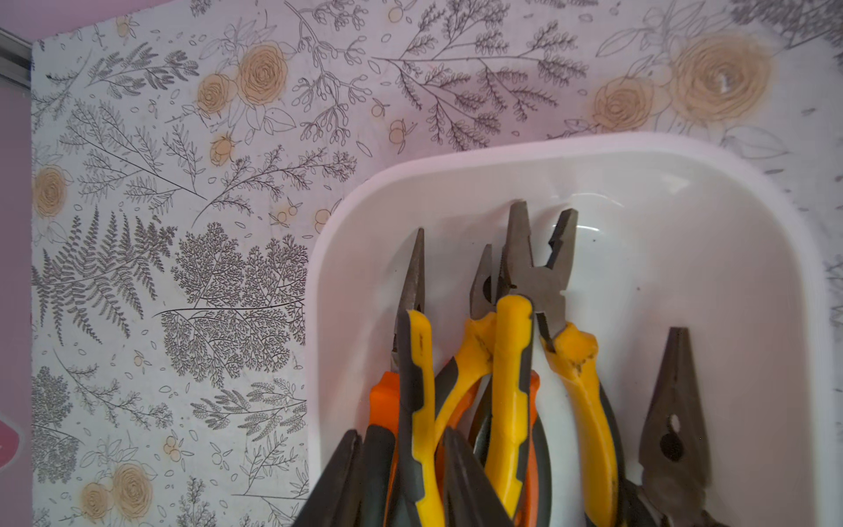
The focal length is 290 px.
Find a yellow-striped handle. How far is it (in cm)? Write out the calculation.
Pixel: (507, 458)
Edges: (492, 404), (529, 407)
Apparent span = √((529 - 492)² + (407 - 404)²) = 37 px
True span ≈ 1.4 cm
Distance = focal length · true span / apparent span = 290 · 1.4 / 37 = 11.0 cm
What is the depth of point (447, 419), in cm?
13.0
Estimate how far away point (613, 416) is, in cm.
13.5
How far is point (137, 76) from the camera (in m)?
0.224
